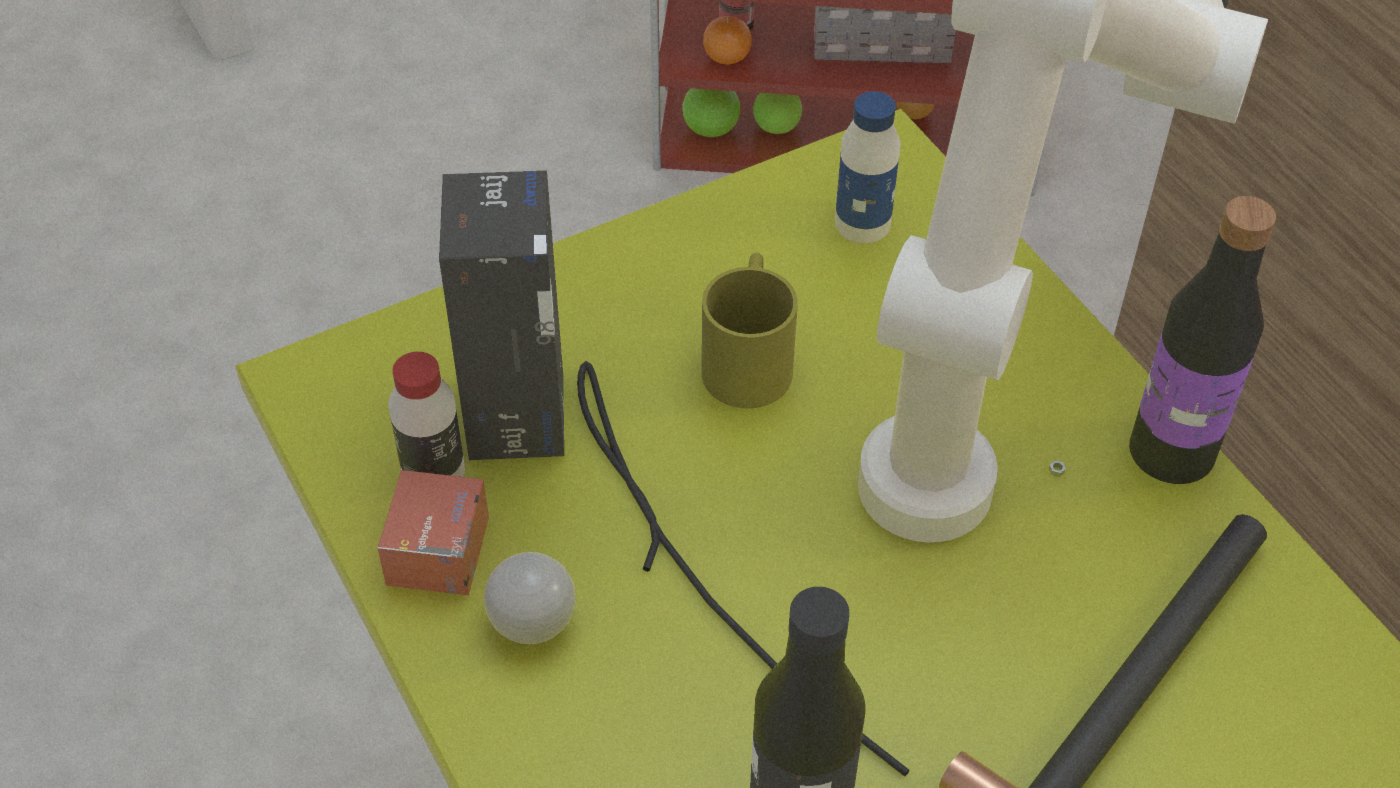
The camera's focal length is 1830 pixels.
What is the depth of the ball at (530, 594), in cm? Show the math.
Actual span ≈ 5.7 cm
Edge pixels: (530, 552), (530, 643)
Span in the image = 643 − 552 = 91 px
Depth = focal length × actual span / span in the image = 1830 × 5.7 / 91 = 114.6 cm
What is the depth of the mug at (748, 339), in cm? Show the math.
Actual span ≈ 10.7 cm
Edge pixels: (748, 407), (750, 256)
Span in the image = √((750 − 748)² + (407 − 256)²) = 151 px
Depth = focal length × actual span / span in the image = 1830 × 10.7 / 151 = 129.7 cm
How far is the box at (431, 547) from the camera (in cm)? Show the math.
Actual span ≈ 7.6 cm
Edge pixels: (426, 589), (440, 474)
Span in the image = √((440 − 426)² + (589 − 474)²) = 116 px
Depth = focal length × actual span / span in the image = 1830 × 7.6 / 116 = 119.9 cm
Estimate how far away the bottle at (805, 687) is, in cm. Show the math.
Actual span ≈ 5.4 cm
Edge pixels: (759, 685), (861, 691)
Span in the image = √((861 − 759)² + (691 − 685)²) = 102 px
Depth = focal length × actual span / span in the image = 1830 × 5.4 / 102 = 96.9 cm
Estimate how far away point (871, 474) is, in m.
1.222
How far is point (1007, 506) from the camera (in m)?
1.249
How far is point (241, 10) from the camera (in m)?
2.731
